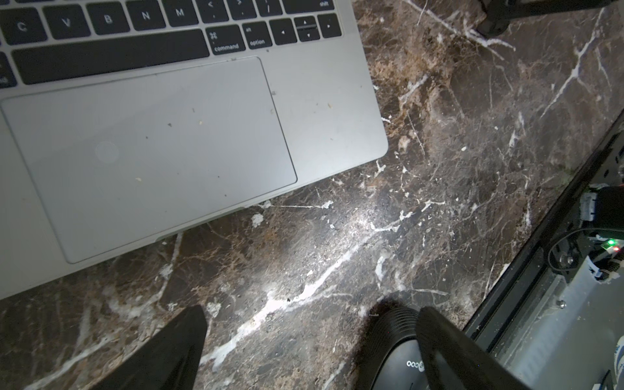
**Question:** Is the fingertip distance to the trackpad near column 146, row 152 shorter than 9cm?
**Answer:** no

